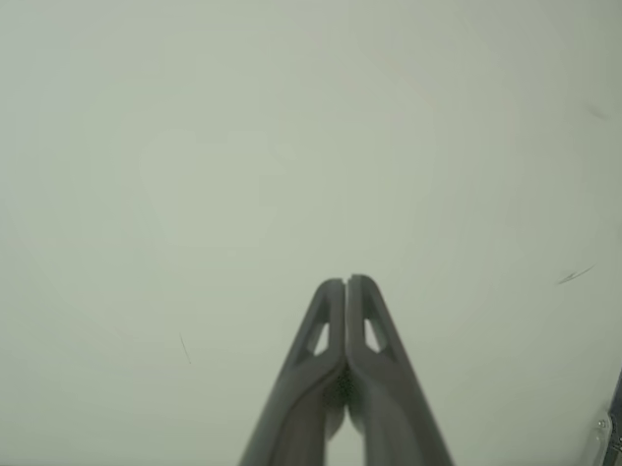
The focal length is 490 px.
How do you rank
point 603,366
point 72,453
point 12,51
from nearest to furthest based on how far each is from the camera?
1. point 12,51
2. point 603,366
3. point 72,453

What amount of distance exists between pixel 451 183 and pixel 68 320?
738mm

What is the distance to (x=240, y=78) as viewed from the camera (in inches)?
29.34

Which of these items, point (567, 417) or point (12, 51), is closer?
point (12, 51)

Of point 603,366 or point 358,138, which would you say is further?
point 603,366

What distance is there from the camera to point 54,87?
75.7 cm

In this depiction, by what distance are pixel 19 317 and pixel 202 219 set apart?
42.4 centimetres

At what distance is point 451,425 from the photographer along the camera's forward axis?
3.264 ft

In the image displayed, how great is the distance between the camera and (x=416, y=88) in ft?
2.439

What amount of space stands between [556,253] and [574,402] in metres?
0.362

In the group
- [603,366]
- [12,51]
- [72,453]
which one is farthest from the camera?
[72,453]

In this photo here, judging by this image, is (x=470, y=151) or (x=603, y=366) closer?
(x=470, y=151)

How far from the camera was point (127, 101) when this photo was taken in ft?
2.504

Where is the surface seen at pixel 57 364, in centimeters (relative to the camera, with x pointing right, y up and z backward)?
(-51.3, -26.5, -96.2)

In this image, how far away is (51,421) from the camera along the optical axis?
1029 millimetres

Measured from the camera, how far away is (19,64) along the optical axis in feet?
2.450

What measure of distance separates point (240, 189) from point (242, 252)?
0.112 m

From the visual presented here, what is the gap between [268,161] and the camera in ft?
2.598

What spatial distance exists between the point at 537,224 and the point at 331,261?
350 millimetres

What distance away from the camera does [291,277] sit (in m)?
0.872

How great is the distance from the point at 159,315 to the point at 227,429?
312 millimetres

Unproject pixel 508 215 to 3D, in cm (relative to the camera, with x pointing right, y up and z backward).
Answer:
(32.5, 2.7, -81.0)

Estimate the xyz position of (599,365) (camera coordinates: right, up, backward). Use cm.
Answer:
(57.1, -25.9, -91.5)
